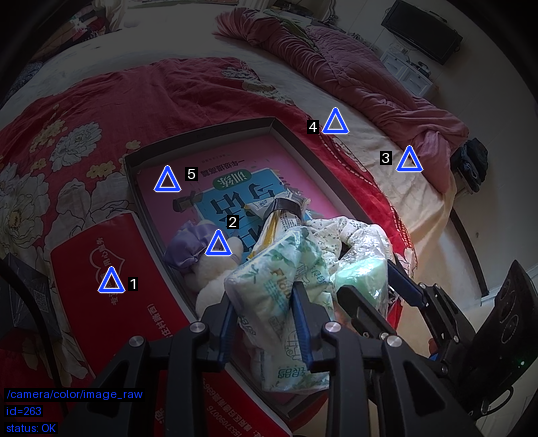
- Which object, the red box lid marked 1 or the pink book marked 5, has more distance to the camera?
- the pink book
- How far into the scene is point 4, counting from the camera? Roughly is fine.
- about 42 cm
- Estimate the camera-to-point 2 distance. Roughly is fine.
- about 17 cm
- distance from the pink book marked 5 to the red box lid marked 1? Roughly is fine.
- about 16 cm
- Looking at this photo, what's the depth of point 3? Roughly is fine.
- about 48 cm
